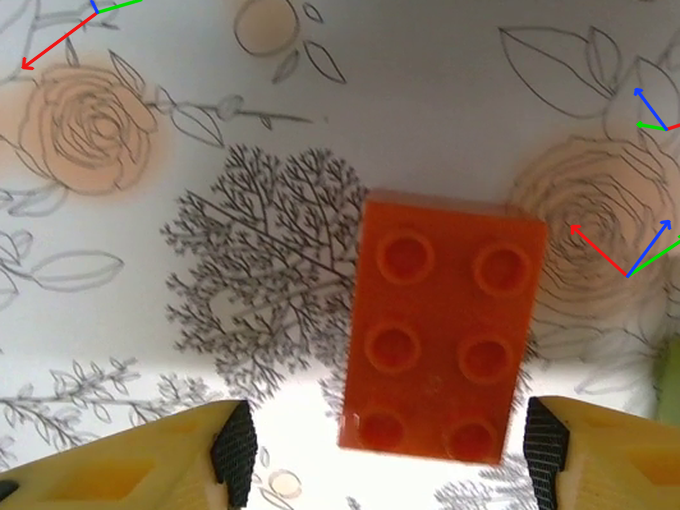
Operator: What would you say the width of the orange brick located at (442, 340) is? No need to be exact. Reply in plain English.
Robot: It measures about 31 mm.
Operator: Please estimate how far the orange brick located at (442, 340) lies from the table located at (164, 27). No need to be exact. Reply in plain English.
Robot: Around 80 mm.
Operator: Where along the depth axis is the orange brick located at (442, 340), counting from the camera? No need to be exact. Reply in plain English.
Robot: I'd estimate 88 mm.
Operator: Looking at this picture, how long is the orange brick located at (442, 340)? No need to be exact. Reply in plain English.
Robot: 47 mm or so.
